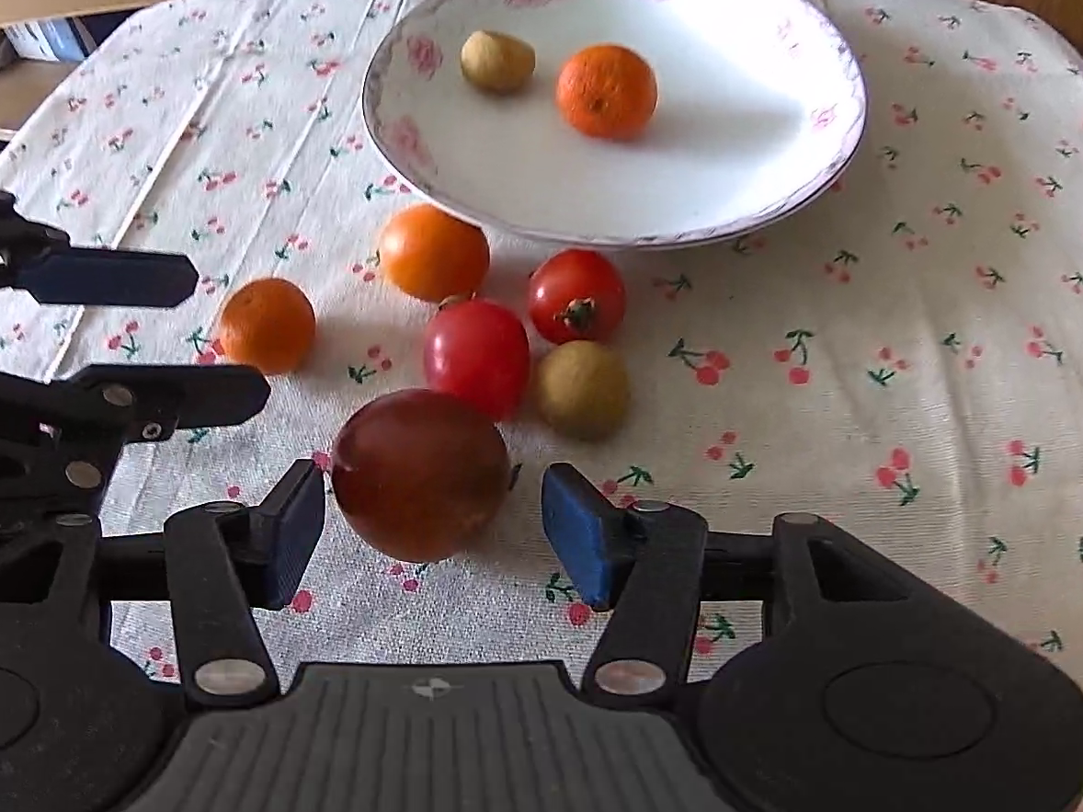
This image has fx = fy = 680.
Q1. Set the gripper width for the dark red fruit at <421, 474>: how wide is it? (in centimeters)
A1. 3.6 centimeters.

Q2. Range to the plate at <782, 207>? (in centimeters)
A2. 17.1 centimeters.

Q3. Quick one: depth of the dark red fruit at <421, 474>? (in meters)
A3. 0.129 meters.

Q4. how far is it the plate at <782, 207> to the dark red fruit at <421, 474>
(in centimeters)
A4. 12.2 centimeters.

